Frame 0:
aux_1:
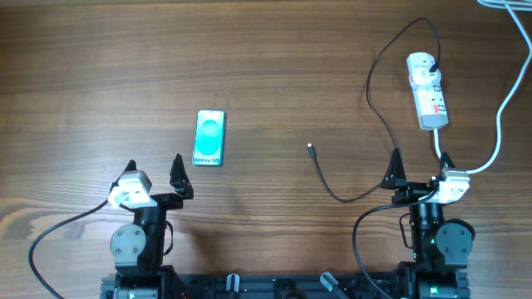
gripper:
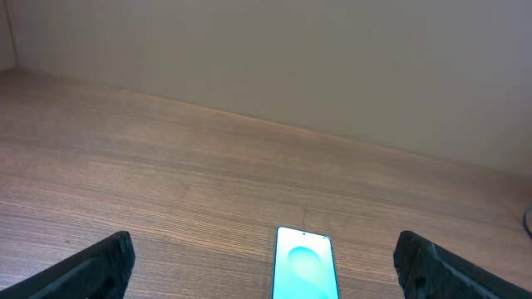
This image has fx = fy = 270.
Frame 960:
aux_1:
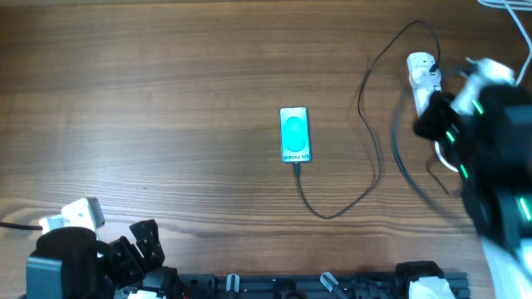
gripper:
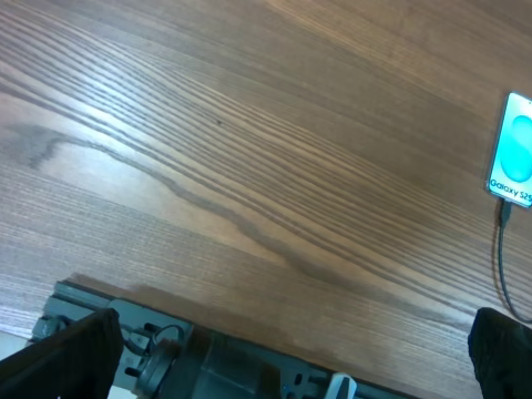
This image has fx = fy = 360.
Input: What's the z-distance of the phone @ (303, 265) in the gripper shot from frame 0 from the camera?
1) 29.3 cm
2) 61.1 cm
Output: 1
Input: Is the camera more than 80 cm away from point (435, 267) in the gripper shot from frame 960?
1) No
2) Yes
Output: 1
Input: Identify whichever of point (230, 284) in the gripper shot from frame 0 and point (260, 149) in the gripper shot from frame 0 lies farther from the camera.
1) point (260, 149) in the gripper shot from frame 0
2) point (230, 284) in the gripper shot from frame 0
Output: 1
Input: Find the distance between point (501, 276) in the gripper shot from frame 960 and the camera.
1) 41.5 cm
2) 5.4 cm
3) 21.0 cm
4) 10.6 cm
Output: 1
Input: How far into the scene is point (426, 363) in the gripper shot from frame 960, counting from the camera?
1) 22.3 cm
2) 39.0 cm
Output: 2
